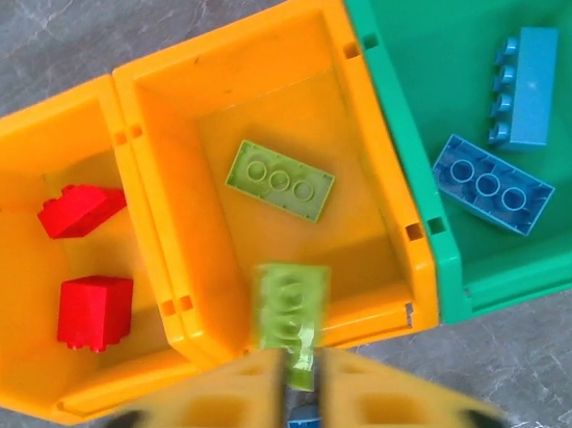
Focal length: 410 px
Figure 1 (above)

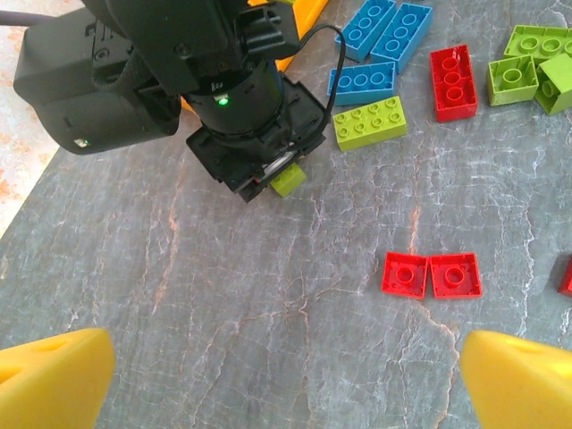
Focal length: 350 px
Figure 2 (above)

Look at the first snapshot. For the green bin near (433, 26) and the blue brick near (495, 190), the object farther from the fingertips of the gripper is the green bin.
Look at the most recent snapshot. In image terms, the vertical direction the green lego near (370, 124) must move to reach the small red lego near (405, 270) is down.
